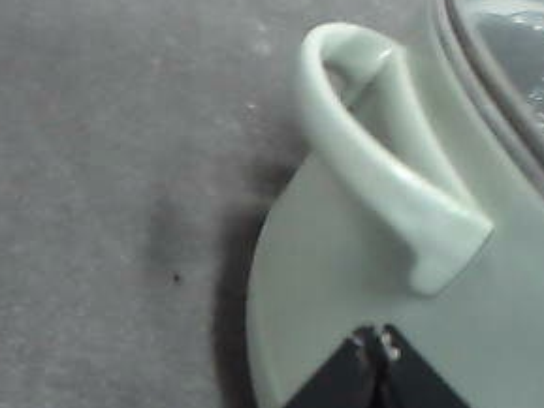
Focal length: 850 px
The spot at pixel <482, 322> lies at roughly 189 mm from the camera.
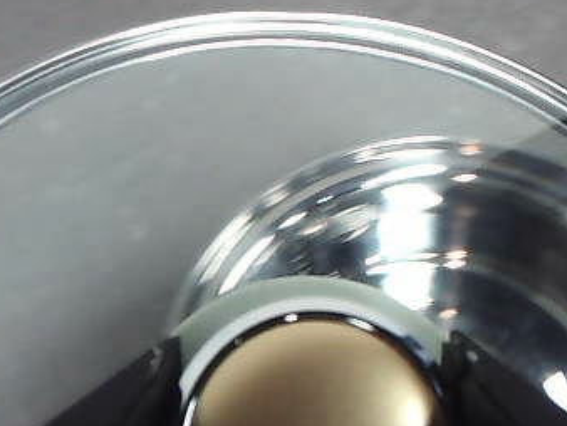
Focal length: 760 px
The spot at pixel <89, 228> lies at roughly 174 mm from the camera.
